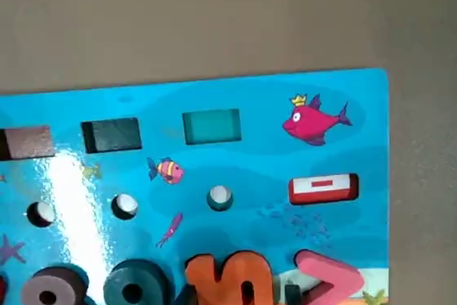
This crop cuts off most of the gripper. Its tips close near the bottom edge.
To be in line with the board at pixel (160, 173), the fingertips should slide 39 millimetres to the left.
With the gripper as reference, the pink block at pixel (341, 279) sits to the right.
